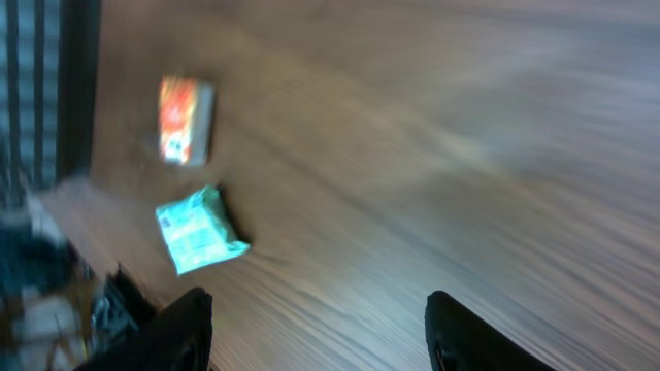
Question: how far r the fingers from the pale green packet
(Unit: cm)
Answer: 26.0

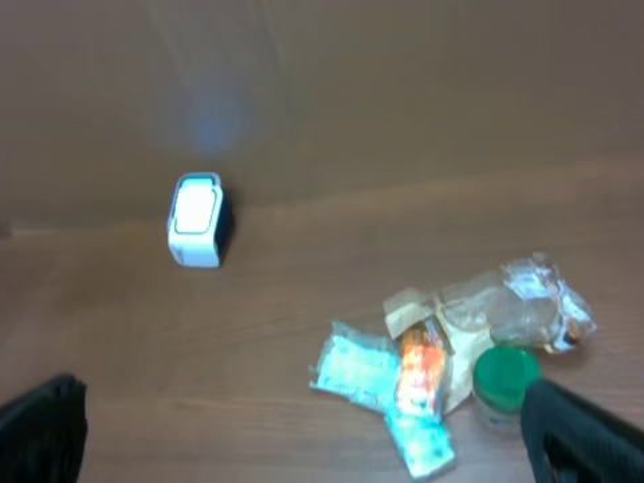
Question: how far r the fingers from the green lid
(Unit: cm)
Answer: 40.7

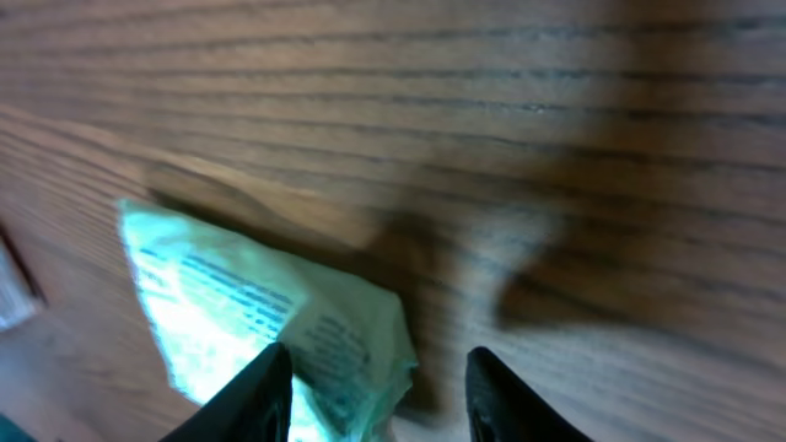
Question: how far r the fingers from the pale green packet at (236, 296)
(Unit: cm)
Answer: 4.5

